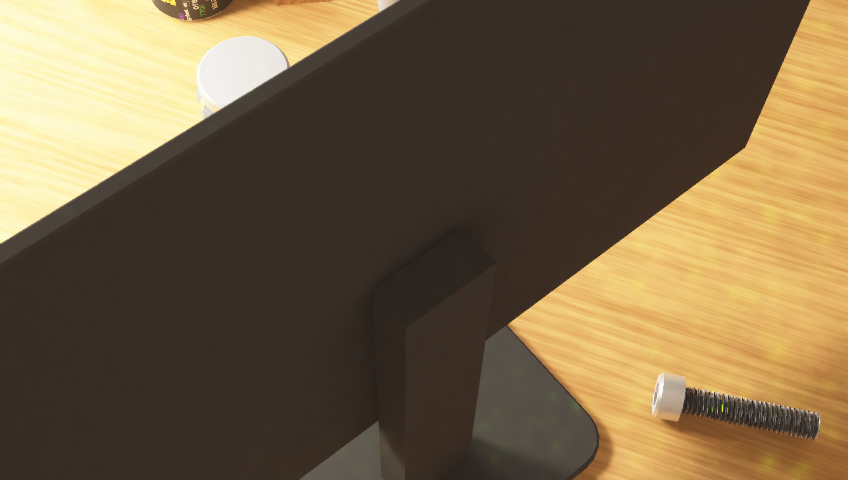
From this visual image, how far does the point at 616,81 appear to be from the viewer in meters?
0.58

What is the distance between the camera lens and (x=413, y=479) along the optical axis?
0.76 metres

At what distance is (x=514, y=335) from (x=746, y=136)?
8.18 inches

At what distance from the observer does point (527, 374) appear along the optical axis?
839mm

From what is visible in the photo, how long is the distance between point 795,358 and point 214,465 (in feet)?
1.48

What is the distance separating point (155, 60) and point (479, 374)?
0.44 m

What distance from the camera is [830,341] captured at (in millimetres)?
866

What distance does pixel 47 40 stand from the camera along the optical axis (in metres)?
0.99

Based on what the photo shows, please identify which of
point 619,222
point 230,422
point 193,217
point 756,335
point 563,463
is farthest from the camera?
point 756,335

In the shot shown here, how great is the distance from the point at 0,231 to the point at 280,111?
55.9 centimetres

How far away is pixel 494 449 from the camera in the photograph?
813 millimetres

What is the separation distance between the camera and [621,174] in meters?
0.69

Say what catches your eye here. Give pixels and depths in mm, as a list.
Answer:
- bolt (730, 409): 817 mm

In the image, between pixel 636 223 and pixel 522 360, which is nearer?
pixel 636 223

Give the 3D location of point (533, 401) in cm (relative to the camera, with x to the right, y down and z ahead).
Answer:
(7.5, 11.0, 83.0)

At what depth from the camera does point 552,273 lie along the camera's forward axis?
29.02 inches

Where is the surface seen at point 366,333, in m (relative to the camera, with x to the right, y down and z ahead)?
(-0.029, 0.047, 0.606)

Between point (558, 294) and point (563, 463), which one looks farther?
point (558, 294)
